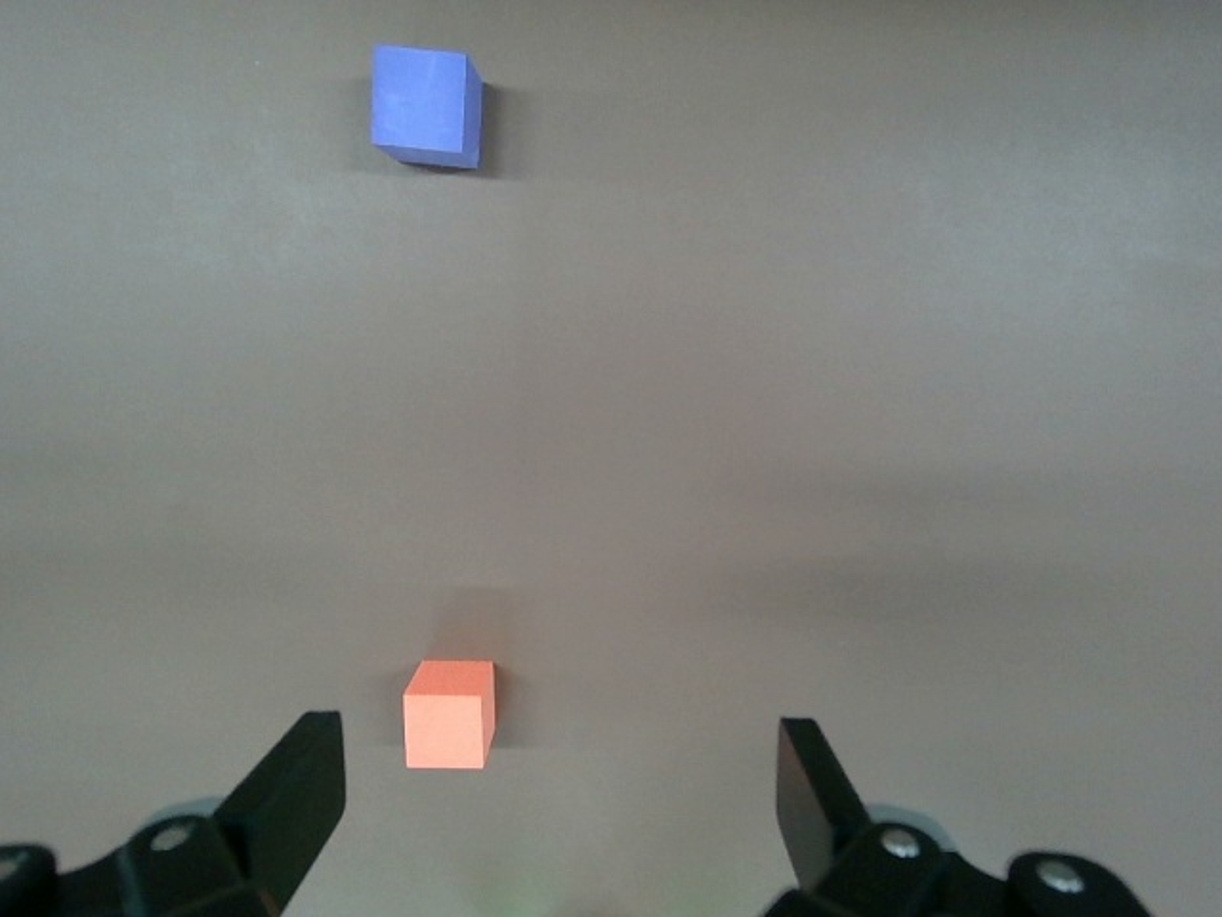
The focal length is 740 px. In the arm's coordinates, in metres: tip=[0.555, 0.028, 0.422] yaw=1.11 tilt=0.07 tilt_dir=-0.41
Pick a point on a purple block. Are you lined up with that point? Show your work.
Purple block: pixel (424, 106)
Where the gripper would land: (594, 438)
Offset right in the image ≈ -0.103 m
Offset up in the image ≈ 0.228 m
Image right, in the arm's axes = (cos(yaw), sin(yaw)) = (cos(1.11), sin(1.11)) = (0.445, 0.896)
Image up, in the arm's axes = (-sin(yaw), cos(yaw)) = (-0.896, 0.445)
Move = offset right × image right + offset up × image up = -0.103 × (0.445, 0.896) + 0.228 × (-0.896, 0.445) = (-0.250, 0.009) m
Target = tip + move = (0.555, 0.028) + (-0.250, 0.009) = (0.305, 0.037) m
Distance to move = √((-0.250)² + 0.009²) = 0.250 m
Lined up (within 0.02 m)? 0.250 ≥ 0.02, so no
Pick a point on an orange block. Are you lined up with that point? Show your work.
Orange block: pixel (449, 713)
Where the gripper would land: (594, 438)
Offset right in the image ≈ -0.114 m
Offset up in the image ≈ -0.203 m
Image right, in the arm's axes = (cos(yaw), sin(yaw)) = (cos(1.11), sin(1.11)) = (0.445, 0.896)
Image up, in the arm's axes = (-sin(yaw), cos(yaw)) = (-0.896, 0.445)
Move = offset right × image right + offset up × image up = -0.114 × (0.445, 0.896) + (-0.203) × (-0.896, 0.445) = (0.131, -0.192) m
Target = tip + move = (0.555, 0.028) + (0.131, -0.192) = (0.686, -0.164) m
Distance to move = √(0.131² + (-0.192)²) = 0.232 m
Lined up (within 0.02 m)? 0.232 ≥ 0.02, so no
